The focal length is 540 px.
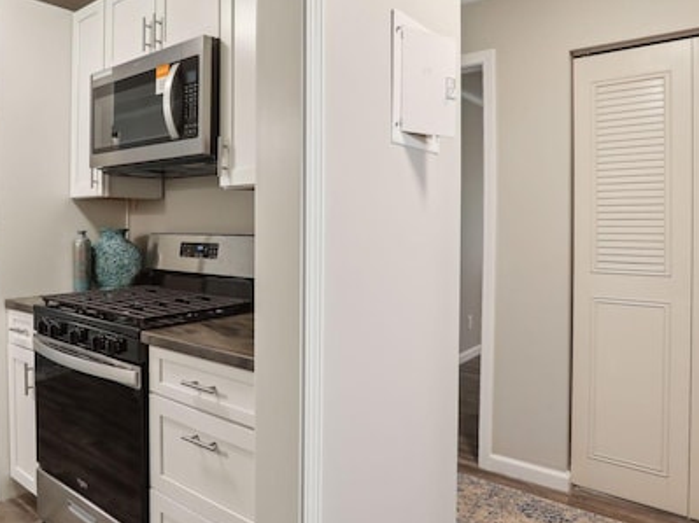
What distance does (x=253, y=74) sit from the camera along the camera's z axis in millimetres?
1809

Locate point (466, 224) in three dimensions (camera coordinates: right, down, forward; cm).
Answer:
(100, -33, 486)

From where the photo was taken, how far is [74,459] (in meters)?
1.98

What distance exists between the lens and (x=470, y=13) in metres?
2.80

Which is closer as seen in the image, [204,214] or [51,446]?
[51,446]

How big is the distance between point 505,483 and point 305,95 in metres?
2.31

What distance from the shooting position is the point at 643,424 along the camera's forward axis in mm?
2576

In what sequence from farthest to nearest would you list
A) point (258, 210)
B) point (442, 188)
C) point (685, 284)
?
point (685, 284), point (442, 188), point (258, 210)

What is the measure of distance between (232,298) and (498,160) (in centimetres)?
148

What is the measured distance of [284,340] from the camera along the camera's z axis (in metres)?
1.27

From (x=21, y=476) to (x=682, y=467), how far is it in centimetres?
286

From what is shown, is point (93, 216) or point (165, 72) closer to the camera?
point (165, 72)

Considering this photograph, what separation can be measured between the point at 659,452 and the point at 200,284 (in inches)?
84.2

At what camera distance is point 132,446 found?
177 cm

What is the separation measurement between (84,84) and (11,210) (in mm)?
693

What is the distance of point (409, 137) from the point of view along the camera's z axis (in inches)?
61.3

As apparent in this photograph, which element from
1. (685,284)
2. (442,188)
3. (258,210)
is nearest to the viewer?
(258,210)

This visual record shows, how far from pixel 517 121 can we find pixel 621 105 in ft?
1.41

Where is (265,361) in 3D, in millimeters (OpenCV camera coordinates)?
(-209, 241, 1317)

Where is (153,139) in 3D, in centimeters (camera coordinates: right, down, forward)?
(-78, -49, 204)

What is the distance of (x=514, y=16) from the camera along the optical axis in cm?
268

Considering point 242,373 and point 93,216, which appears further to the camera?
point 93,216

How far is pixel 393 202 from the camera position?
1.51 metres
